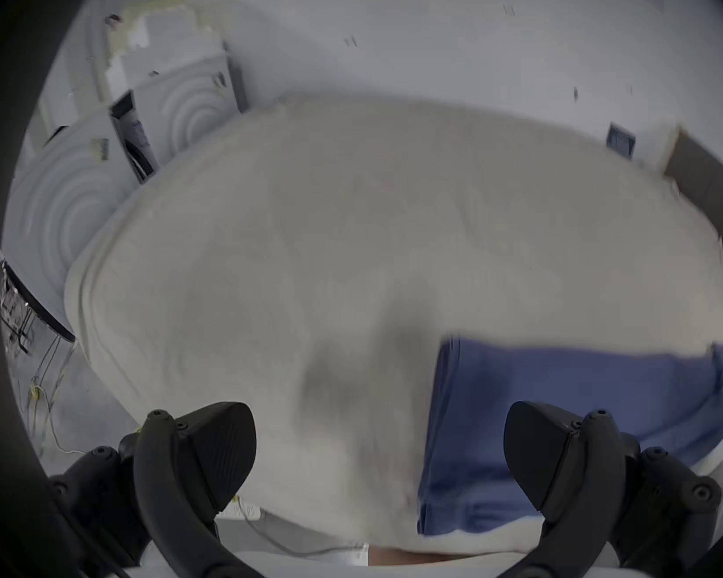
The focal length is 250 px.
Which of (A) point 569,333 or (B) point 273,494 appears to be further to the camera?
(A) point 569,333

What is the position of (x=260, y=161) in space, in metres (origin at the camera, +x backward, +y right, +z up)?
(-0.452, -0.215, 0.264)

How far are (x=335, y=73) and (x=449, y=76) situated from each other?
19.94 inches

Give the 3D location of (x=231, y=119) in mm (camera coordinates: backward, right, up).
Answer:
(-800, -559, 701)

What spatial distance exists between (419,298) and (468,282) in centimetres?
5.6

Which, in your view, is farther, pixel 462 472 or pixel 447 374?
pixel 447 374

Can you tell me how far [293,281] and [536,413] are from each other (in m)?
0.239

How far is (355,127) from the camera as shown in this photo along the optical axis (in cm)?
51.7

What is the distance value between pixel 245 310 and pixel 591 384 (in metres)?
0.356

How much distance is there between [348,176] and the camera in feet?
1.221

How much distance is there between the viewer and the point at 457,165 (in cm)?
37.9

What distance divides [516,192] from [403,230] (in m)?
0.219

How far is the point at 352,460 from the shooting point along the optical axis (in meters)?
0.159

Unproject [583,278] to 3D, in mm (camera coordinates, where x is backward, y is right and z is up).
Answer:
(-232, 278, 12)

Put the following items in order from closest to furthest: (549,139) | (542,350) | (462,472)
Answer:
(462,472), (542,350), (549,139)

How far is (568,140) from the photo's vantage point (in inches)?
21.01

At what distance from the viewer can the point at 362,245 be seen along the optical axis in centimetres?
28.1

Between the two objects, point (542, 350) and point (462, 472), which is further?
point (542, 350)

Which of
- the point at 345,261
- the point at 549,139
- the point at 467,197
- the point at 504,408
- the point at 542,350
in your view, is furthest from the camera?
the point at 549,139

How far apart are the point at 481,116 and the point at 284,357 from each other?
2.796ft

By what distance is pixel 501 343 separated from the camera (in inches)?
7.85

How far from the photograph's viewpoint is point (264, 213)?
33.6 cm

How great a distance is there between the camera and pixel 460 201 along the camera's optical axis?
31.7 centimetres
